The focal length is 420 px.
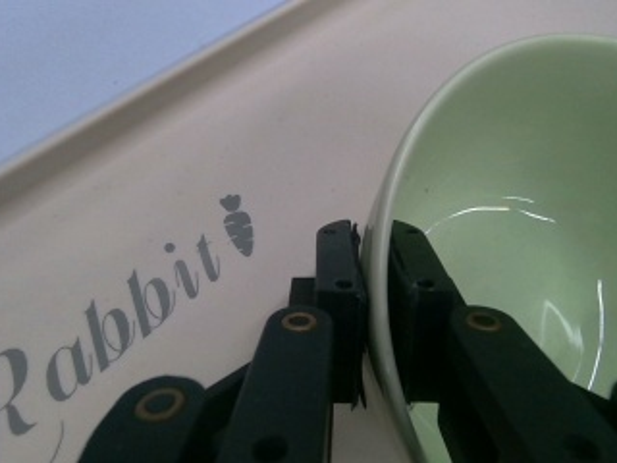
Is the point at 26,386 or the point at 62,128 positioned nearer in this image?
the point at 26,386

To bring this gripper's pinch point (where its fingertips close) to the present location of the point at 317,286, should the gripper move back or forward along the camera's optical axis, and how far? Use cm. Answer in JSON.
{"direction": "back", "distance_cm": 3.5}

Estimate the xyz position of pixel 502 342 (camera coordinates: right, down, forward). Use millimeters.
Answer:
(30, 17, 64)

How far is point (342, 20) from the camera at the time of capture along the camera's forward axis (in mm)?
158

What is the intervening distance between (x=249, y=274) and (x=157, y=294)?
0.027m

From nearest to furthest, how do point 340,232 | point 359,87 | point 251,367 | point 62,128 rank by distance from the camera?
point 251,367
point 340,232
point 62,128
point 359,87

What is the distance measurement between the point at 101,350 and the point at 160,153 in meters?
0.060

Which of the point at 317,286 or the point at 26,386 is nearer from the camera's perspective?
the point at 317,286

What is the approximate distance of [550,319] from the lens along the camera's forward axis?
0.425ft

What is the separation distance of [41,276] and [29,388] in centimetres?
2.9

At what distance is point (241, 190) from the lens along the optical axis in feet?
0.440

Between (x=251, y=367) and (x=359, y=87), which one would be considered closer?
(x=251, y=367)

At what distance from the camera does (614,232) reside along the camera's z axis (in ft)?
0.371

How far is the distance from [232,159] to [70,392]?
8.0 cm

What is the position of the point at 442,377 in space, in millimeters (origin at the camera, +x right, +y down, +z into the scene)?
(24, 26, 73)

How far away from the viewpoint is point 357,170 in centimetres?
14.4

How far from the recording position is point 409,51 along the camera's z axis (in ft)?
0.531

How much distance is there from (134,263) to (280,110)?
6.8cm

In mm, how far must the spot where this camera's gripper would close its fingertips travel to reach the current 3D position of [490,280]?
48

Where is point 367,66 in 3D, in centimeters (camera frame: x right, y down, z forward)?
(2.2, -6.2, 15.6)

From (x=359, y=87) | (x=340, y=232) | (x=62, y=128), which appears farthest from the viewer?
(x=359, y=87)

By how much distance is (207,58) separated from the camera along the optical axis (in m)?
0.132

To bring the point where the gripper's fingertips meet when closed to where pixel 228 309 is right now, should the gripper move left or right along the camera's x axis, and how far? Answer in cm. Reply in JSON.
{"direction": "left", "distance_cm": 3.7}

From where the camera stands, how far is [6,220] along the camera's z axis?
0.384 feet

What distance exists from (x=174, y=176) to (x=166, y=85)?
0.027m

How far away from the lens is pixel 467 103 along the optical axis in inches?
3.45

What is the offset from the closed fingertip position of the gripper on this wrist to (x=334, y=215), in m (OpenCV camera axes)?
(-0.005, -0.013, 0.025)
